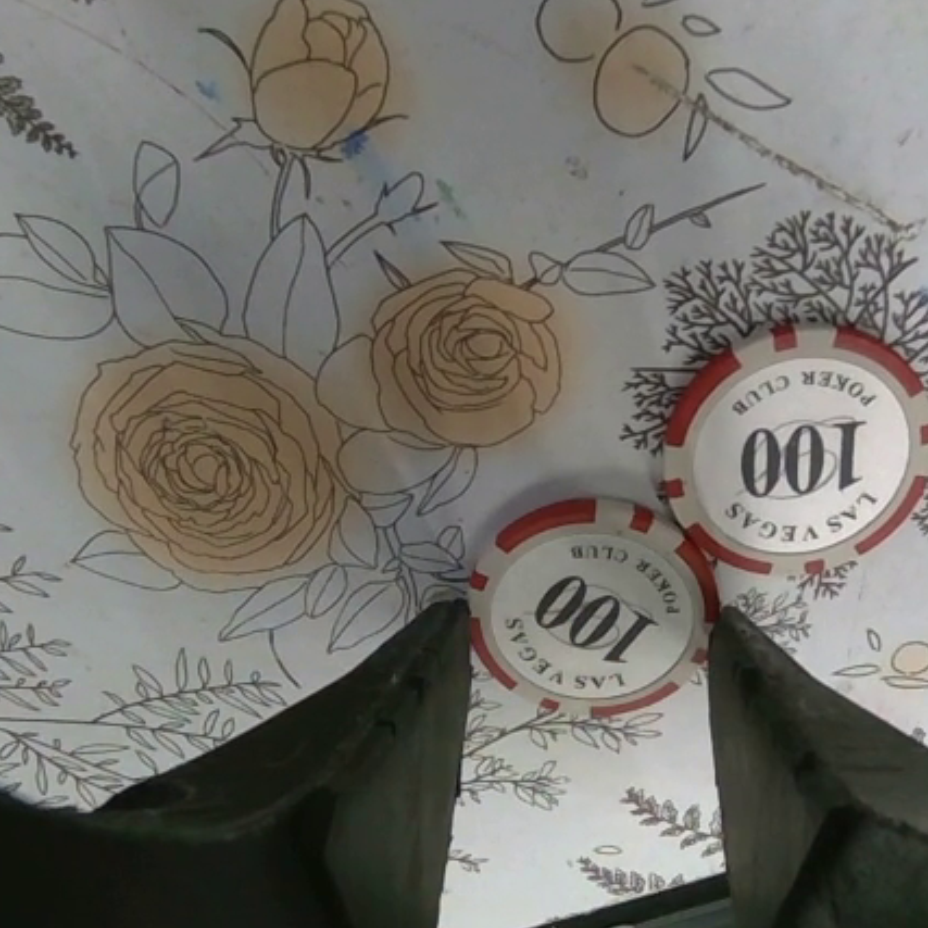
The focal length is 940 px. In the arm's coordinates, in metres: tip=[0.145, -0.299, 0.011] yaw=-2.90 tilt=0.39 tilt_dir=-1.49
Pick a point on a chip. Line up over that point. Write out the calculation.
Chip: at (596, 605)
Where the gripper would land: (583, 622)
Offset right in the image ≈ 0.002 m
Offset up in the image ≈ 0.005 m
Image right, in the arm's axes = (cos(yaw), sin(yaw)) = (cos(-2.90), sin(-2.90)) = (-0.971, -0.239)
Image up, in the arm's axes = (-sin(yaw), cos(yaw)) = (0.239, -0.971)
Move = offset right · image right + offset up · image up = 0.002 · (-0.971, -0.239) + 0.005 · (0.239, -0.971) = (-0.001, -0.005) m
New position = tip + move = (0.145, -0.299) + (-0.001, -0.005) = (0.144, -0.304) m
Distance to move = √((-0.001)² + (-0.005)²) = 0.005 m
Lined up before the move (within 0.02 m)? 0.005 < 0.02, so yes
